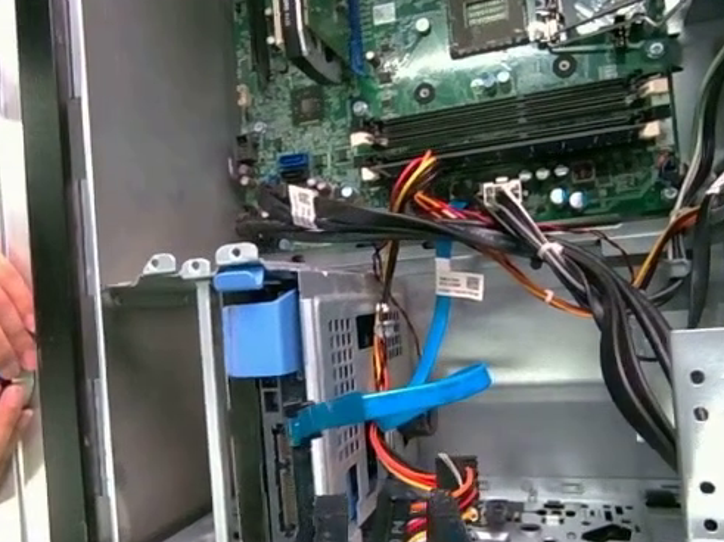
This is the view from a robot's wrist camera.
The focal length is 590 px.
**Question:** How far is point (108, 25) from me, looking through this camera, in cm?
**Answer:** About 26.6 centimetres from the camera.

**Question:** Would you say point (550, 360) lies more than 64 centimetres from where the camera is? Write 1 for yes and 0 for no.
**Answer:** 0

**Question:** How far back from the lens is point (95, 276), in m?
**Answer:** About 0.219 metres.

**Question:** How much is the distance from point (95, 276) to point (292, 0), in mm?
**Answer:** It's about 162 millimetres.

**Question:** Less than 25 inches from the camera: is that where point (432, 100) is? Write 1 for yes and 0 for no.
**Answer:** 1

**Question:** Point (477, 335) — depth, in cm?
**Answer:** 33.6 centimetres or so.

